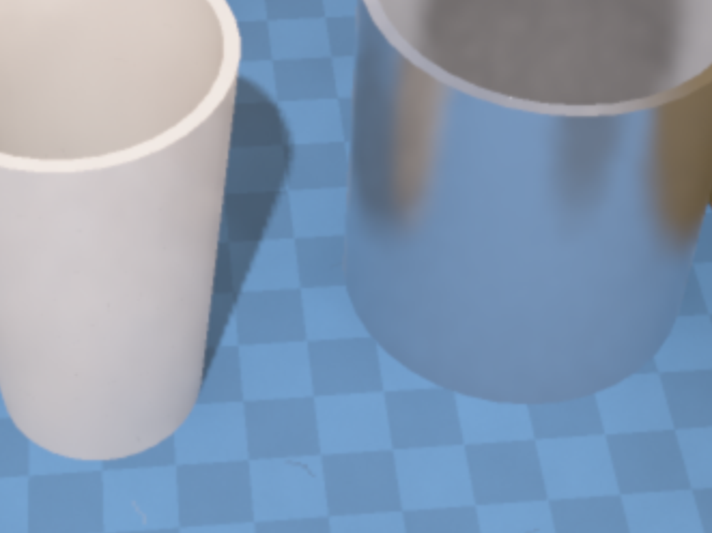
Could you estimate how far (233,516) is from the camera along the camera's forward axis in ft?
1.317

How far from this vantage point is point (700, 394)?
1.406 ft

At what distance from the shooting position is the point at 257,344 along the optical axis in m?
0.433

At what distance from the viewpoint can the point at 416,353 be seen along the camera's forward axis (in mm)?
424

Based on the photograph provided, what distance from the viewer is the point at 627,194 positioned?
1.226 ft

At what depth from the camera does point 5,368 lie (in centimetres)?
39.0

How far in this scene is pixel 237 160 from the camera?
472 millimetres

